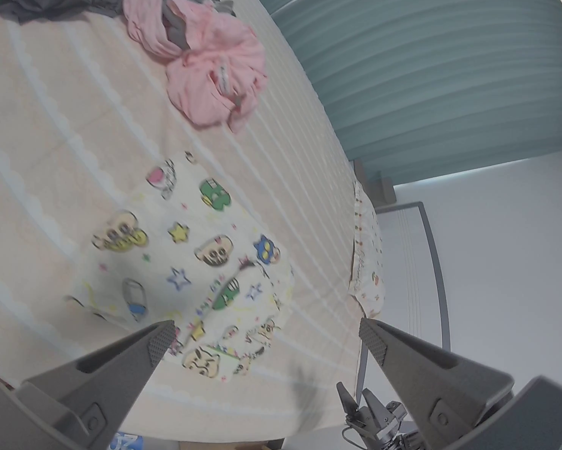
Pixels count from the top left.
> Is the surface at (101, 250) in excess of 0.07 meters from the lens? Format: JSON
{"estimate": true}
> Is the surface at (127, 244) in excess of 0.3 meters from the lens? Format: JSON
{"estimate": false}
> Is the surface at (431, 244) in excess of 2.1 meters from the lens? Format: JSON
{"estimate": false}
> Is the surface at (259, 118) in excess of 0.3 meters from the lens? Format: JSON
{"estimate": true}
